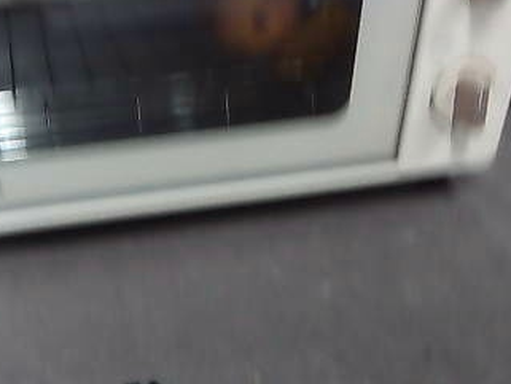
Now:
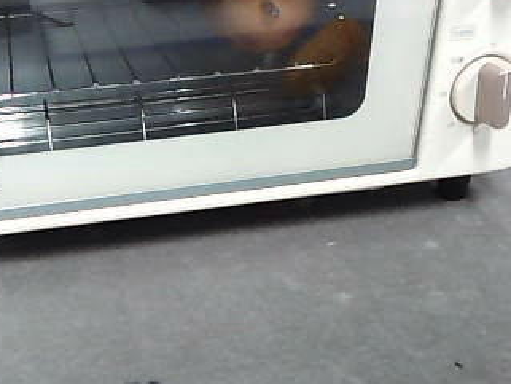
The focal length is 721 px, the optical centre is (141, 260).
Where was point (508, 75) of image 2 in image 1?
[484, 82]
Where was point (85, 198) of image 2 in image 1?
[84, 193]
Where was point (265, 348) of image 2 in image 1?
[251, 337]
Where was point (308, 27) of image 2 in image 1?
[295, 34]
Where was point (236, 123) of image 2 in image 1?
[227, 121]
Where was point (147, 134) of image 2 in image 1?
[143, 132]
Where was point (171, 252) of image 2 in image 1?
[165, 242]
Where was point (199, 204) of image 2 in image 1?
[192, 198]
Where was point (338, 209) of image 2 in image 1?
[323, 200]
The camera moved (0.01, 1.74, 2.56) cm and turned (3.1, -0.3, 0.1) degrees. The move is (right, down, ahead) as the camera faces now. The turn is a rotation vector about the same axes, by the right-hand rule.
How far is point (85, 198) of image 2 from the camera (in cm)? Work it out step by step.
Match in image 1: (84, 193)
Lens distortion: small
Without the rotation = (84, 193) rotated by (-3.1, 0.3, -0.1) degrees = (88, 232)
Parallax in y = 232 - 198 = 34 px
Pixels from centre = 232 - 260 = -28 px
Depth = (focal length * move down - pixels from centre * move ahead) / parallax = (721 * 1.74 - (-28) * 2.56) / 34 = (1254.54 - (-71.68)) / 34 = 1326.22 / 34 = 39.0 cm
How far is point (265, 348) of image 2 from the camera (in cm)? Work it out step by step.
Match in image 1: (251, 337)
Lens distortion: small
Without the rotation = (251, 337) rotated by (-3.1, 0.3, -0.1) degrees = (256, 377)
Parallax in y = 377 - 348 = 29 px
Pixels from centre = 377 - 260 = 117 px
Depth = (focal length * move down - pixels from centre * move ahead) / parallax = (721 * 1.74 - 117 * 2.56) / 29 = (1254.54 - 299.52) / 29 = 955.02 / 29 = 32.9 cm
